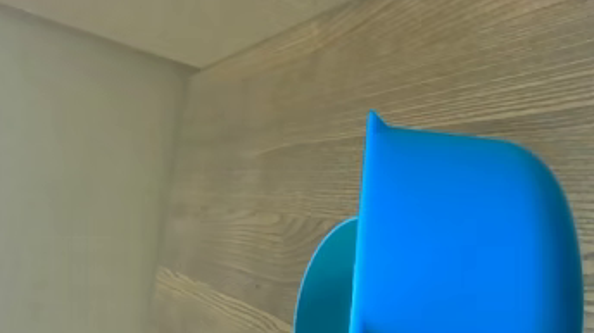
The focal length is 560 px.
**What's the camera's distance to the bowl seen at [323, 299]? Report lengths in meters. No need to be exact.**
0.44 meters

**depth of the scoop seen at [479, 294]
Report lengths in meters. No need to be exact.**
0.09 meters

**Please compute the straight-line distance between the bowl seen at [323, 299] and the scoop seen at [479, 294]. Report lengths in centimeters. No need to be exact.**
35 centimeters

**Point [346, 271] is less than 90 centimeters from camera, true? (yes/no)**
Yes

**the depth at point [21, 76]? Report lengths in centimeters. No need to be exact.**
102 centimeters

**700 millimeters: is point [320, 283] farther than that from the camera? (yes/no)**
No

